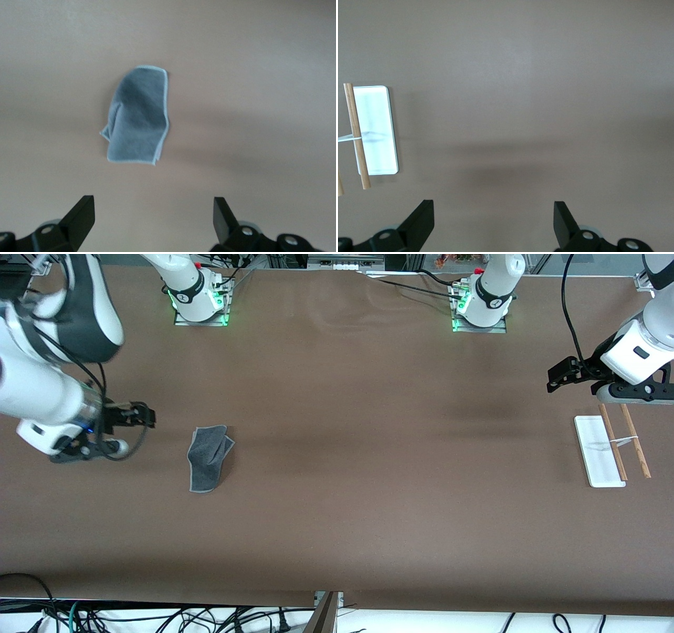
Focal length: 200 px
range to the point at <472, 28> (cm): 51
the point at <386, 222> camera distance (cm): 59
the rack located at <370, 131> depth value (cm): 55
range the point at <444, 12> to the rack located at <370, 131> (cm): 37
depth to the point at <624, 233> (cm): 61
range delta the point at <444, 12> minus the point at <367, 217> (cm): -8
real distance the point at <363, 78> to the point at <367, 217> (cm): 40
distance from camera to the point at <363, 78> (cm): 53
